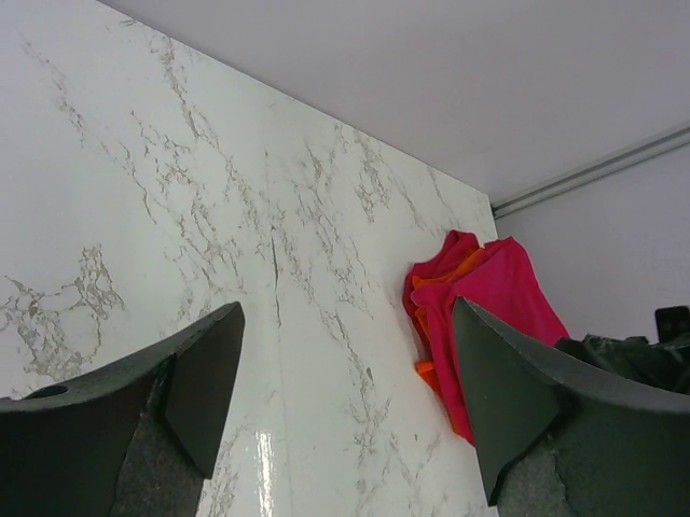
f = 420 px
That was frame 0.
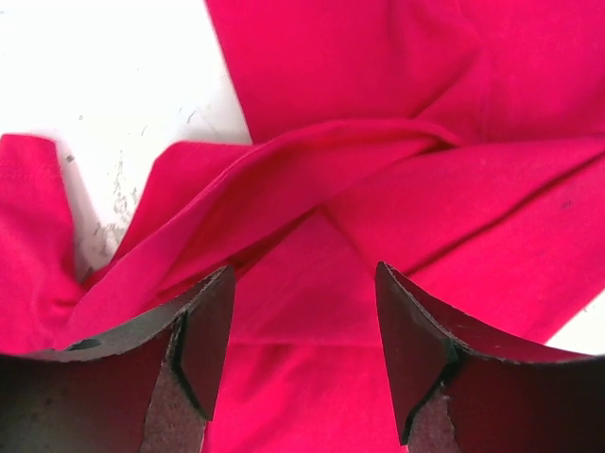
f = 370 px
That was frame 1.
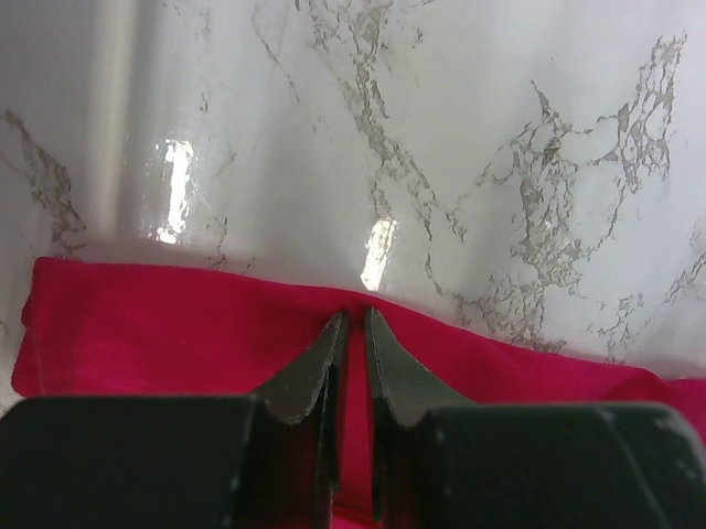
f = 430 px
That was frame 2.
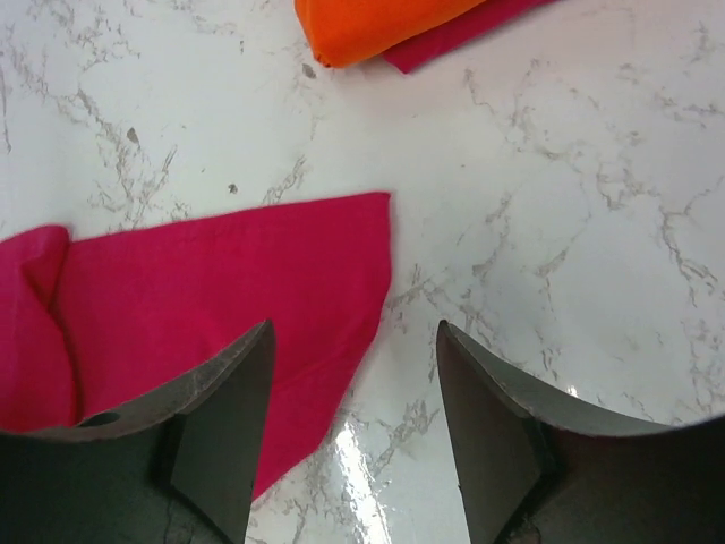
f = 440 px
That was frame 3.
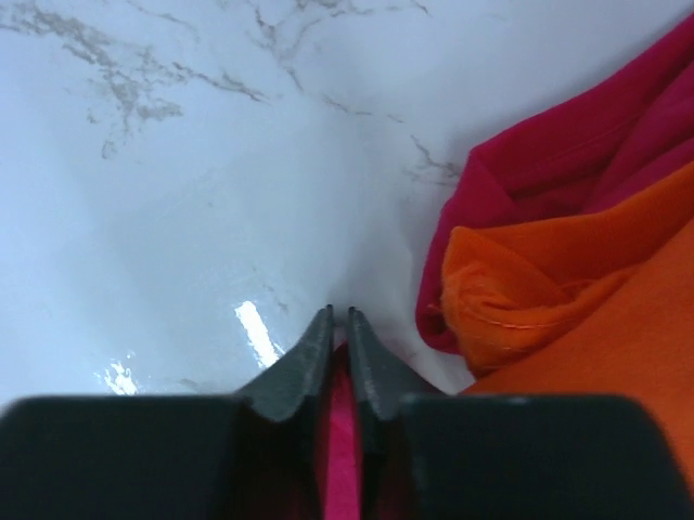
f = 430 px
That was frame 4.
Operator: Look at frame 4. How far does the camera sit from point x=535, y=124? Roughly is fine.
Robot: 13 cm
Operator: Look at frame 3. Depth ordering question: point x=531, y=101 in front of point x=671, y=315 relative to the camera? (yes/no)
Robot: no
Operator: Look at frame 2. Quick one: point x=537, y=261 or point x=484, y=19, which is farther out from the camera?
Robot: point x=537, y=261
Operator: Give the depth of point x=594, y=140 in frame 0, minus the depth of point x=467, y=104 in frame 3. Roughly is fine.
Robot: 45 cm
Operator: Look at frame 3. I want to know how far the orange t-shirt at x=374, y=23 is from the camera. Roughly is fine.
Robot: 20 cm
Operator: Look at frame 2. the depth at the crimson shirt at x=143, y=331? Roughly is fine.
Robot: 13 cm
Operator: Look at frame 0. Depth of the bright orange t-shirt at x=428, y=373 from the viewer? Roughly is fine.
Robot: 50 cm
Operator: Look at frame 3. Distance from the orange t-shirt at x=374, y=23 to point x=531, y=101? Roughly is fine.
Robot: 8 cm
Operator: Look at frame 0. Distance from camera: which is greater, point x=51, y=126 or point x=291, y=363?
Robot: point x=291, y=363
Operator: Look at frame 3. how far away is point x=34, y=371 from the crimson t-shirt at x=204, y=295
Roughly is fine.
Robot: 12 cm
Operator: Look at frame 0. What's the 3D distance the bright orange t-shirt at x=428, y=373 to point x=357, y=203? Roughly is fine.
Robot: 22 cm
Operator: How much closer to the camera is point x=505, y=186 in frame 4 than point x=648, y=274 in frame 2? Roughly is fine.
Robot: 4 cm
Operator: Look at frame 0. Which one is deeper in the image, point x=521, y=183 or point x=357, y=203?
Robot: point x=521, y=183
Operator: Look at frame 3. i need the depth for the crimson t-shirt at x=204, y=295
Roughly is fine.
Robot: 24 cm
